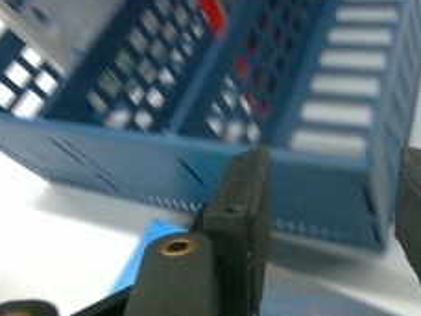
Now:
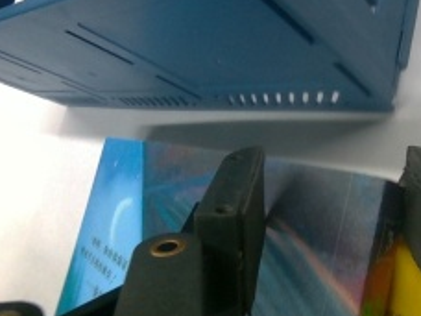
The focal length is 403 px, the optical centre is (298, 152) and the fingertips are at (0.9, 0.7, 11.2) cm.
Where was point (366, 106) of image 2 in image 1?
[363, 244]
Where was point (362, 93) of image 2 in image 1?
[373, 236]
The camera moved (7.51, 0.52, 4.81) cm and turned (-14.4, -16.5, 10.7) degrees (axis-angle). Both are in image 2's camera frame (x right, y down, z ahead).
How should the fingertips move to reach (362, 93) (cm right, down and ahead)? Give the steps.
Same point in image 1: (373, 236)
Lens distortion: small
Corrected for the turn = (373, 236) rotated by (14.4, 16.5, -10.7) degrees = (508, 108)
Disparity in x = 508 − 362 = 146 px
Pixels from centre = 508 − 298 = 210 px
Depth = (focal length × move right − pixels from centre × move ahead) ÷ disparity = (403 × 7.51 − 210 × 4.81) ÷ 146 = (3026.53 − 1010.1) ÷ 146 = 2016.43 ÷ 146 = 13.8 cm
Right of the camera = (x − centre x) × depth ÷ focal length = (362 − 298) × 13.8 ÷ 403 = 2.2 cm
Down from the camera = (y − centre y) × depth ÷ focal length = (93 − 152) × 13.8 ÷ 403 = -2.0 cm
Offset = (right, down, depth) − fingertips = (2.2, -2.0, 13.8) − (0.9, 0.7, 11.2) = (1.3, -2.7, 2.6) cm
Between the fingers? no
